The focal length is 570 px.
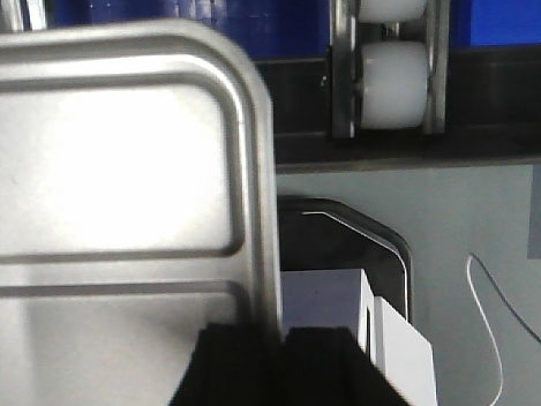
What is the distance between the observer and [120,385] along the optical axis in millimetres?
118

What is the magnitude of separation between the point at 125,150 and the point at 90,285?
0.094ft

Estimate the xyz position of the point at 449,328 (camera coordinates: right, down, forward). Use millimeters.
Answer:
(291, 205, 936)

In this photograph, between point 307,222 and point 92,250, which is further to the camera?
point 307,222

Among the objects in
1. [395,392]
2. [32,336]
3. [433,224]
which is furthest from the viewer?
[433,224]

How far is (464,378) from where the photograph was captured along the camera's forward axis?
3.177 feet

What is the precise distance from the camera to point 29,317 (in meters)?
0.116

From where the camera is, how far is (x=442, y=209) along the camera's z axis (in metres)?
0.907

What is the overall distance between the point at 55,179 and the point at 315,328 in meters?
0.057

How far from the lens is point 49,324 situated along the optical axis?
11.6 cm

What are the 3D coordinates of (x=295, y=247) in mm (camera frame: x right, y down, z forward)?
(41, 72, 923)

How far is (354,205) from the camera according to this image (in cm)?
101.0

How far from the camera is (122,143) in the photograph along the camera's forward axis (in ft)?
0.342

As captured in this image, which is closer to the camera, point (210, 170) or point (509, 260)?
point (210, 170)

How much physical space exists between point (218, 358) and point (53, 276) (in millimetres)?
39

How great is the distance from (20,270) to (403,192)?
2.779 feet

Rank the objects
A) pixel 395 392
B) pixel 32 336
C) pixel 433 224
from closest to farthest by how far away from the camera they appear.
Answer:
pixel 395 392 → pixel 32 336 → pixel 433 224

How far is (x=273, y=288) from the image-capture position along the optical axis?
109mm

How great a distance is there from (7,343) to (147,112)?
0.191 ft

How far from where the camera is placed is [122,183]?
0.107 meters

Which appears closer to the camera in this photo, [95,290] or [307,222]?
[95,290]

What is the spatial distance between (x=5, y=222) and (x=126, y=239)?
24 millimetres

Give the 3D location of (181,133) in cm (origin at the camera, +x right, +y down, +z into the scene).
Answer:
(-1.6, -1.2, 10.2)
